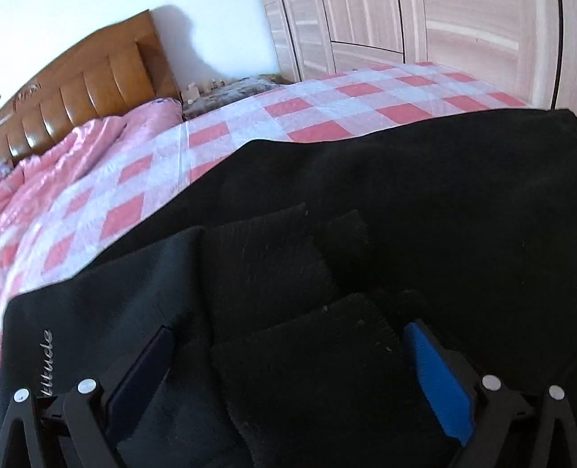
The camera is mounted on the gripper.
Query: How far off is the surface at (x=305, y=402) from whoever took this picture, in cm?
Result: 8.5 centimetres
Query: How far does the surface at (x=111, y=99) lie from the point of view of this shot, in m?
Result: 1.168 metres
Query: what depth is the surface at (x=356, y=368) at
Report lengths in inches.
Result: 3.6 inches
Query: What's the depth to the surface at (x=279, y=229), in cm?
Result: 12.9 centimetres
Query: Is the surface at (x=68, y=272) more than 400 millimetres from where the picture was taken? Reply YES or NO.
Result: NO
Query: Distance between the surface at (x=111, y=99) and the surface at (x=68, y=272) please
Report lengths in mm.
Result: 1445 millimetres
